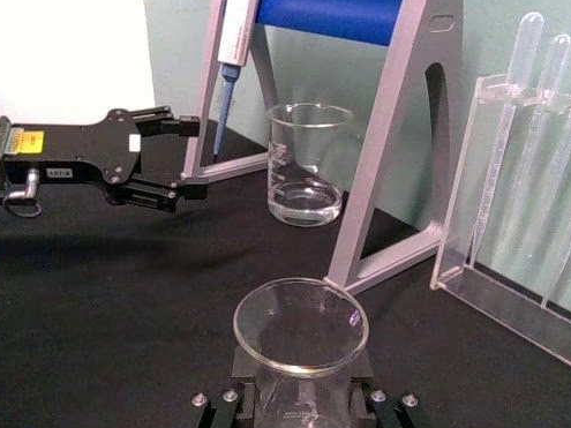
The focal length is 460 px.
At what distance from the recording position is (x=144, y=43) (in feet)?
3.301

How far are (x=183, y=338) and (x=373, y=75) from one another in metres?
0.347

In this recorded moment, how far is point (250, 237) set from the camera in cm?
48.2

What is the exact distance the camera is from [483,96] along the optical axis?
0.331 meters

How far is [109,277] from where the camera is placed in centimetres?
40.8

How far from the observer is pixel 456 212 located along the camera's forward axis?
0.387 meters

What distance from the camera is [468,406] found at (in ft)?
0.989

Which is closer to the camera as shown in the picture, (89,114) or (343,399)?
(343,399)

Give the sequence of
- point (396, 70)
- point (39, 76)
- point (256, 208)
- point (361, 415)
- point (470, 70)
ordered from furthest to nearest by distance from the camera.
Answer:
point (39, 76), point (256, 208), point (470, 70), point (396, 70), point (361, 415)

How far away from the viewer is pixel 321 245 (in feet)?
1.555

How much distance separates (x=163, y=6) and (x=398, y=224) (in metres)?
0.678

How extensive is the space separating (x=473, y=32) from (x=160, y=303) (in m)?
0.360

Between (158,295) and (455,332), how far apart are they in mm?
248

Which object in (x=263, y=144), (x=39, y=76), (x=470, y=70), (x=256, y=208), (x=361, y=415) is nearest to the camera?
(x=361, y=415)

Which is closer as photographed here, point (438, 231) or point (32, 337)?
point (32, 337)

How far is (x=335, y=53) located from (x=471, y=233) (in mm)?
272

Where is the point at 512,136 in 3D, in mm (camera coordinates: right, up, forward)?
(183, 62, 367)

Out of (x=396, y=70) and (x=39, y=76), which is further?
(x=39, y=76)

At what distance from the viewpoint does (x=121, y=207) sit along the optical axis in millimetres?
529

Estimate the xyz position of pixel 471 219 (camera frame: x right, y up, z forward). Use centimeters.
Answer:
(16.3, -0.5, 39.9)

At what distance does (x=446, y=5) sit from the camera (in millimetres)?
328

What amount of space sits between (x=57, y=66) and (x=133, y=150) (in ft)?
2.392

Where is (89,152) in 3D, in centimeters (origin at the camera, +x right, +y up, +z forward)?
(-14.9, 4.6, 34.2)
